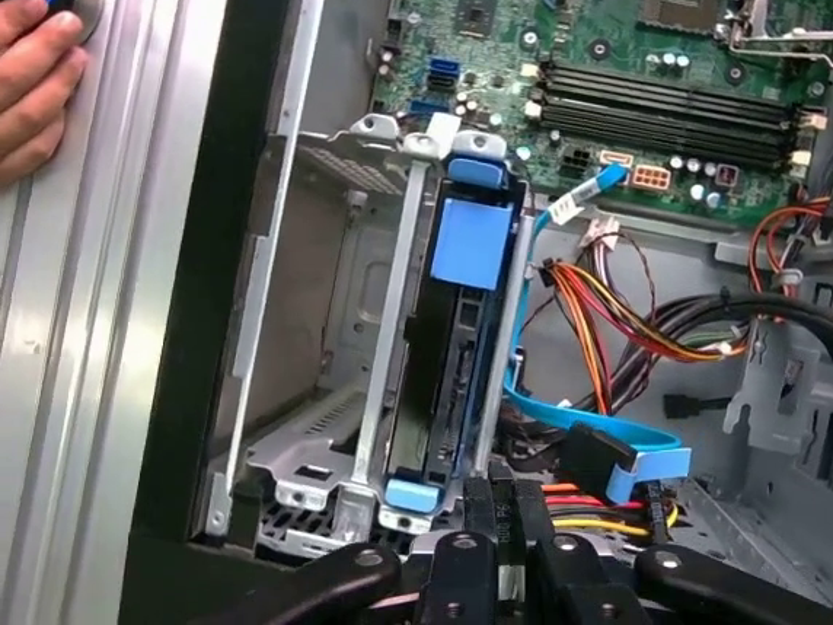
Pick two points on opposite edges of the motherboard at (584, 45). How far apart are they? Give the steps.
Real size ≈ 24.2 cm
Opposite edges: (393, 17), (829, 83)
Size in the image = √((829 − 393)² + (83 − 17)²) = 441 px
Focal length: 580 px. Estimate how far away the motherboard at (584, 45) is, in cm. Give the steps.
Depth = focal length × real size / size in the image = 580 × 24.2 / 441 = 31.8 cm
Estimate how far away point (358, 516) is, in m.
0.189
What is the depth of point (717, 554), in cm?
24.0
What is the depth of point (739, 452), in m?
0.330
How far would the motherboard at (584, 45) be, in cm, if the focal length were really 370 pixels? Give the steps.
Depth = focal length × real size / size in the image = 370 × 24.2 / 441 = 20.3 cm
